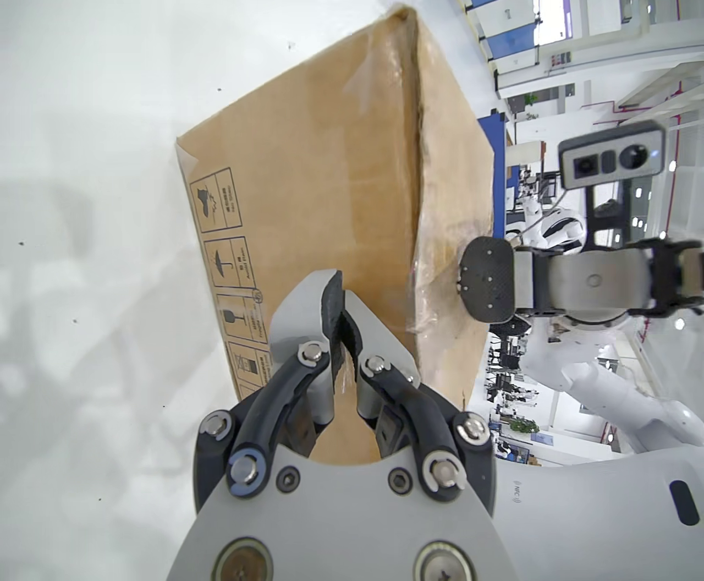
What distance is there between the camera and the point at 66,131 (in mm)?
121

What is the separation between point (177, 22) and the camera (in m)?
0.160

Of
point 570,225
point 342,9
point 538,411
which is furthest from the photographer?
point 538,411

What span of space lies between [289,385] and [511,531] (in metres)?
0.520

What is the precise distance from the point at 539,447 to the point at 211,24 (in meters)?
6.747

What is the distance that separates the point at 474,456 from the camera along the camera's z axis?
0.206 ft

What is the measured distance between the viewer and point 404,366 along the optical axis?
0.088 metres

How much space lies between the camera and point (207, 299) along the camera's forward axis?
0.631 ft

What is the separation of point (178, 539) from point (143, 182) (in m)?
0.244

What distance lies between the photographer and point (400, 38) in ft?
0.308

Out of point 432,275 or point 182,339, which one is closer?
point 432,275

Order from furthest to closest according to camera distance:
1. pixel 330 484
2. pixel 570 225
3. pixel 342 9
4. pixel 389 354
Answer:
pixel 570 225 > pixel 342 9 > pixel 389 354 > pixel 330 484

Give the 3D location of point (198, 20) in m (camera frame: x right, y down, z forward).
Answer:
(-0.103, -0.198, 0.172)

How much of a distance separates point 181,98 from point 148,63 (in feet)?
0.082

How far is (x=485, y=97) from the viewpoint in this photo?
502.0 centimetres

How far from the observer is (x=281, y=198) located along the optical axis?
14.0 cm

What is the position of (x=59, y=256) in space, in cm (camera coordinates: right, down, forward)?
(-14.3, -2.0, 12.4)

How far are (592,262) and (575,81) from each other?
7.346m

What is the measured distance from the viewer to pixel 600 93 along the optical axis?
476.2 cm

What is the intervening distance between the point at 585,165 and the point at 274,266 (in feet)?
0.783

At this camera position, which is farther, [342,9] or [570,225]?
[570,225]

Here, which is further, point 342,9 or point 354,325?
point 342,9

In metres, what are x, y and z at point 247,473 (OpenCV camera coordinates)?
(-0.021, 0.039, 0.056)
